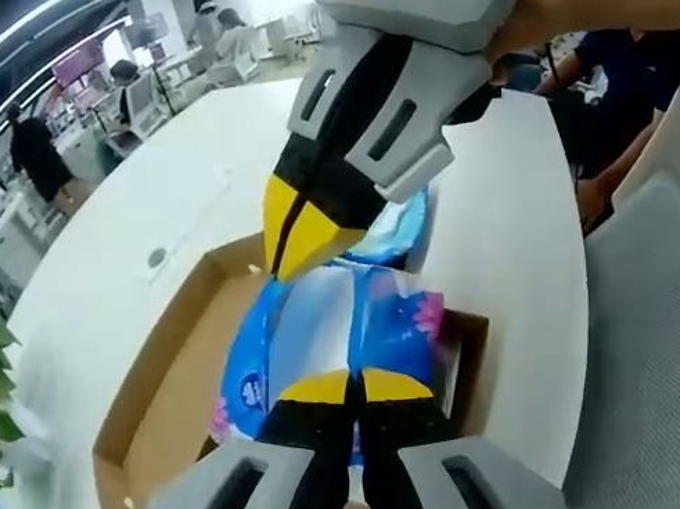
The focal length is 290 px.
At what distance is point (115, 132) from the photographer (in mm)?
1768

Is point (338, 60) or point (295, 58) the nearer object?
point (338, 60)

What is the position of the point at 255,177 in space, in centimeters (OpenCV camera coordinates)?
(-15.0, -13.4, 48.8)

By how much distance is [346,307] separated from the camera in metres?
0.14

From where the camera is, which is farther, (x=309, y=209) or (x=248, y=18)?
(x=248, y=18)

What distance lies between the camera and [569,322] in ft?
0.77

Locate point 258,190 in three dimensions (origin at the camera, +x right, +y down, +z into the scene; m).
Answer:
(-0.136, -0.105, 0.463)

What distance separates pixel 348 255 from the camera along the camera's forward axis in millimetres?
292

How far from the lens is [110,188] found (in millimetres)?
644

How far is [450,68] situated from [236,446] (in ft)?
0.42

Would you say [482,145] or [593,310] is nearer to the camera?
[593,310]

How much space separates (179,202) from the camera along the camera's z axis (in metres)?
0.50

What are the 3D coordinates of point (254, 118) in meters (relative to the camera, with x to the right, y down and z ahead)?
(-0.223, -0.342, 0.664)

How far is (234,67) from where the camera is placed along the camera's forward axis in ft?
7.15

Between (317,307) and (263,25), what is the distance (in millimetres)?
4913

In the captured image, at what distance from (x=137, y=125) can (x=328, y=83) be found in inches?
102.23

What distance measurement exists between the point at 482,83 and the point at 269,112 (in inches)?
27.34

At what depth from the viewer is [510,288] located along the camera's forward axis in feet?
0.91

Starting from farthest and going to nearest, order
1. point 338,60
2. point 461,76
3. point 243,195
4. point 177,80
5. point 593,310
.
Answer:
1. point 177,80
2. point 243,195
3. point 593,310
4. point 338,60
5. point 461,76

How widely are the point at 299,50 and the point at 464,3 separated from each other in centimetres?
478.0

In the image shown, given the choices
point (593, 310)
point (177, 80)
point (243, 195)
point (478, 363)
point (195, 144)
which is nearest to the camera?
point (478, 363)

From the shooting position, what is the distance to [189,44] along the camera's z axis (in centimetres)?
381.9

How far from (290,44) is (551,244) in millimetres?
4714
